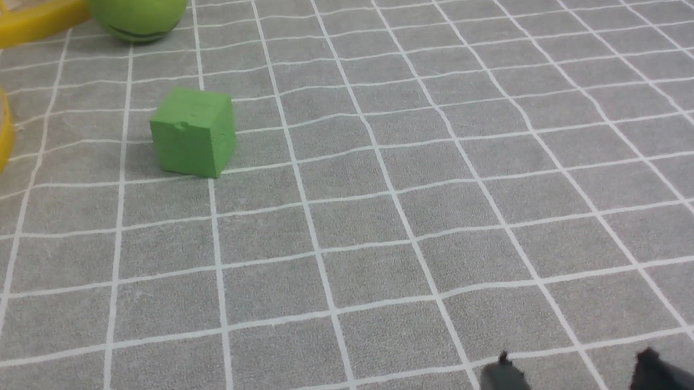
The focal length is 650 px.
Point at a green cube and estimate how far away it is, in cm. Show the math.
Position in the image: (194, 116)
Opposite edges: (150, 126), (234, 138)
Size in the image = sqrt((234 - 150)^2 + (138 - 126)^2) = 85 px
True size: about 4.7 cm
Depth = focal length * true size / size in the image = 650 * 4.7 / 85 = 35.9 cm
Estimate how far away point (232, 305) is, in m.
0.295
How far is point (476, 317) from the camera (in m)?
0.284
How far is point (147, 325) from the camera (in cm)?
28.9
